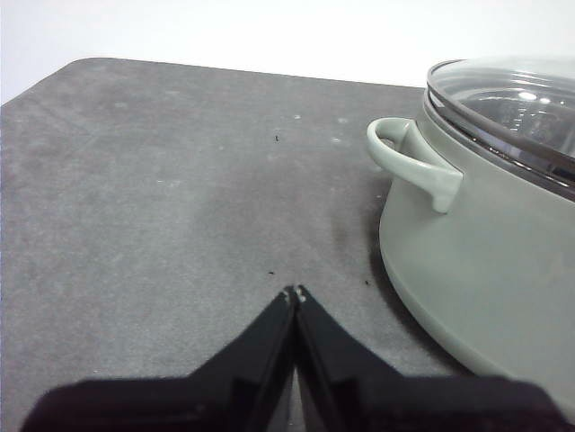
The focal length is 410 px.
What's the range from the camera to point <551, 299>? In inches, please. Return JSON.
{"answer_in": 7.2}

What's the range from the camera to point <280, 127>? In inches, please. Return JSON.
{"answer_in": 21.2}

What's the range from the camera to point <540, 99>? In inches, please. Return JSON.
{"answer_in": 12.7}

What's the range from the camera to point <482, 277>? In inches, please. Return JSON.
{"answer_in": 8.1}

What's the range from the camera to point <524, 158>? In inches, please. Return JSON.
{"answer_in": 7.0}

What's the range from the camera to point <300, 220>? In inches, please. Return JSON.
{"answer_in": 14.4}

